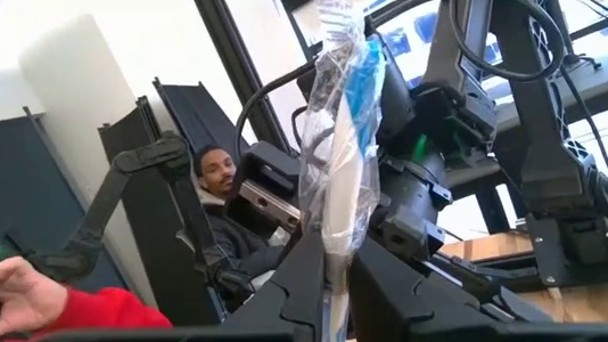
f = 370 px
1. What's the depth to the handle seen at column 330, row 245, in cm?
~9.2 centimeters.
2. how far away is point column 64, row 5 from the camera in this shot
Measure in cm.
~173.0 centimeters.
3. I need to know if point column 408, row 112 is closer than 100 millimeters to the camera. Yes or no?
No.
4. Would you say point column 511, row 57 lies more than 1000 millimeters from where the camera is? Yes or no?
No.
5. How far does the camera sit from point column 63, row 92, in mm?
~1800 millimeters.
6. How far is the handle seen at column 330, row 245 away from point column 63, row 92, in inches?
~83.4 inches.
